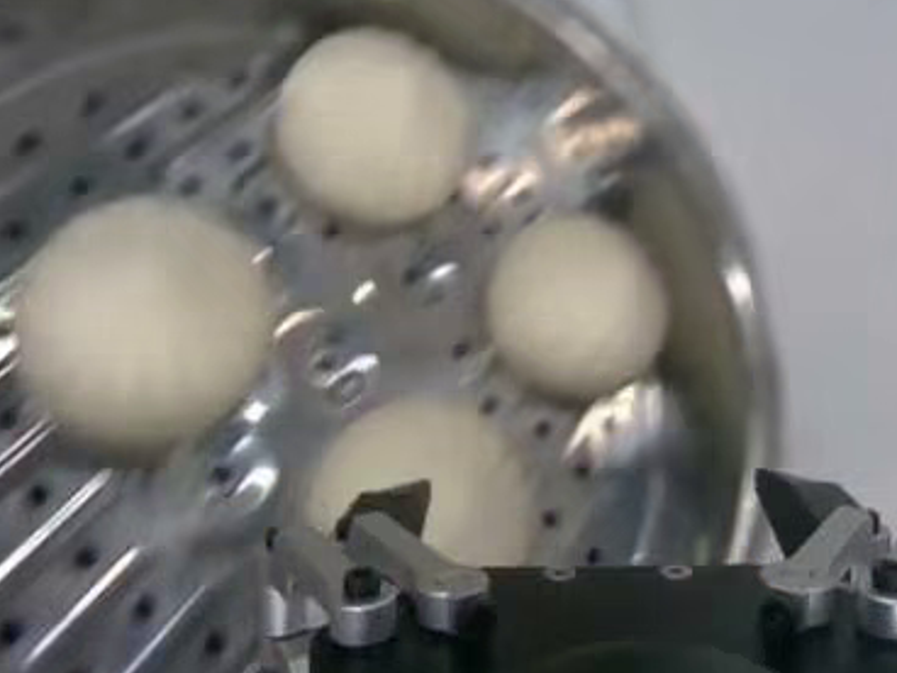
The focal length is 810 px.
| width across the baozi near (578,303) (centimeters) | 6.6 |
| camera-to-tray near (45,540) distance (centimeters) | 23.5 |
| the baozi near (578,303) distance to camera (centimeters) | 29.7 |
